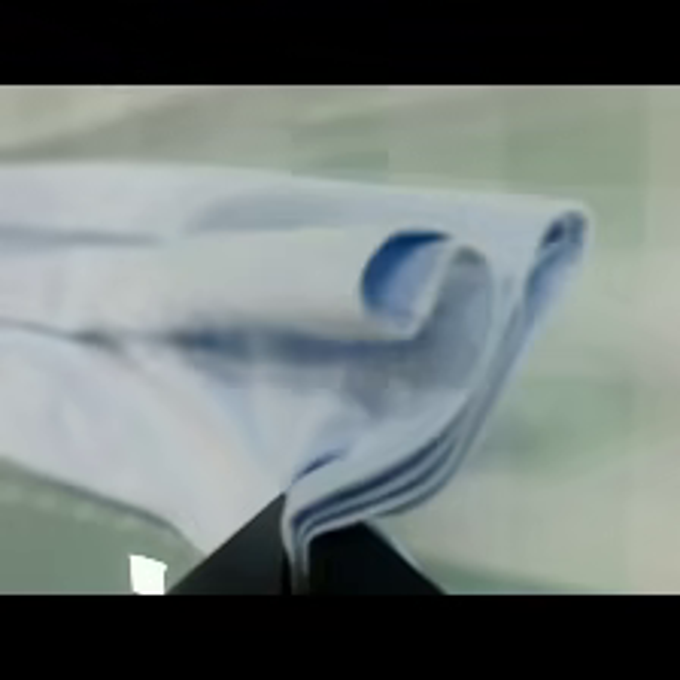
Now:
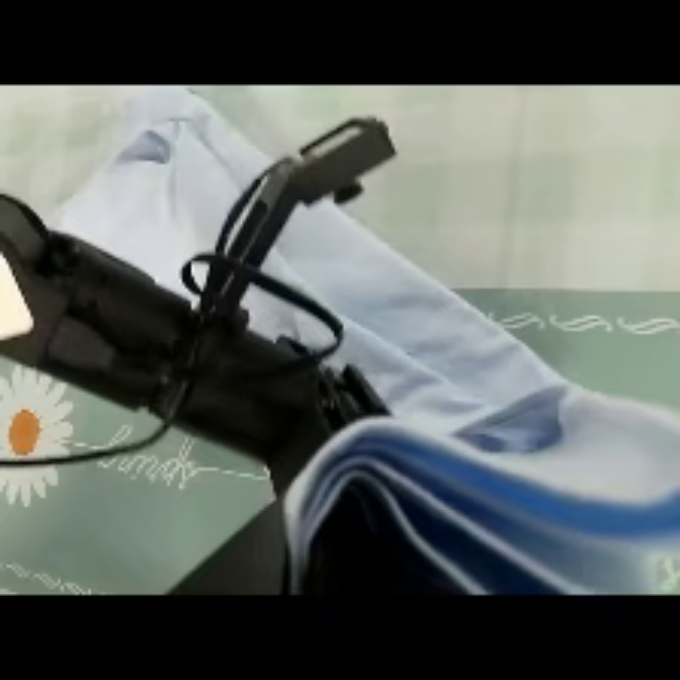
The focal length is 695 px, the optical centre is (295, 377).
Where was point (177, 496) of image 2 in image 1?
out of view
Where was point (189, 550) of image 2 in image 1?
out of view
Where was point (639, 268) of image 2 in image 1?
[502, 568]
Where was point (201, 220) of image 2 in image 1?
[11, 399]
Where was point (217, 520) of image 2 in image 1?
out of view
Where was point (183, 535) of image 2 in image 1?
out of view
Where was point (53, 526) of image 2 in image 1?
out of view
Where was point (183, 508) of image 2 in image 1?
out of view
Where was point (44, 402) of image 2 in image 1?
out of view
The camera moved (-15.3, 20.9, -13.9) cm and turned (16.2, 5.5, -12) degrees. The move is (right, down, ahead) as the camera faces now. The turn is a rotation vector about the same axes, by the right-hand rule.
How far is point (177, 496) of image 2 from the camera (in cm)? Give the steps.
Match in image 1: out of view, so can't triangulate
Depth ≈ 51.4 cm
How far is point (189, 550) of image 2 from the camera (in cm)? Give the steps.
Match in image 1: out of view, so can't triangulate
Depth ≈ 50.3 cm
